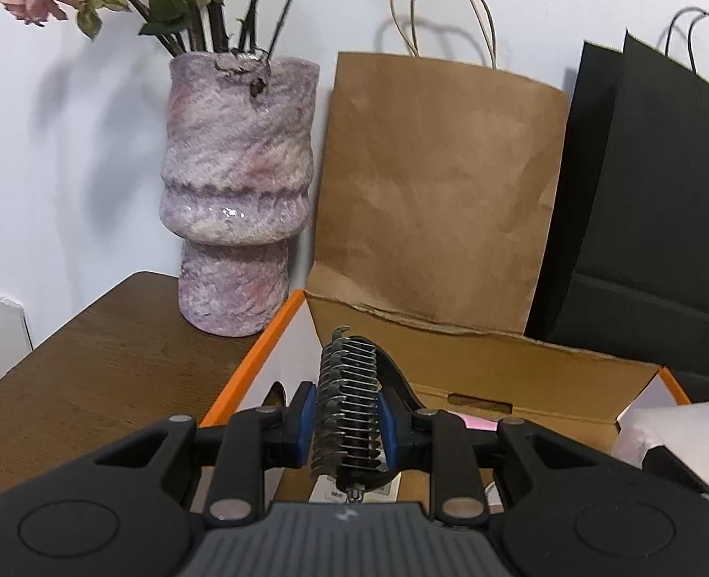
Ranking the spot at pixel (394, 331) and the spot at pixel (205, 96) by depth, the farther comes out as the spot at pixel (394, 331).
Between the spot at pixel (230, 225) and the spot at pixel (138, 562), the nearer to the camera turns out to be the spot at pixel (138, 562).
The spot at pixel (633, 72) has a depth from the camera of 0.213 metres.
The estimated depth of the spot at pixel (668, 307) from the camera is 0.272 metres.
Measured from the camera, the spot at pixel (154, 335) is 0.333 metres away.
The real-world distance between the spot at pixel (230, 225) and the spot at pixel (138, 562) is approximately 0.271 metres.
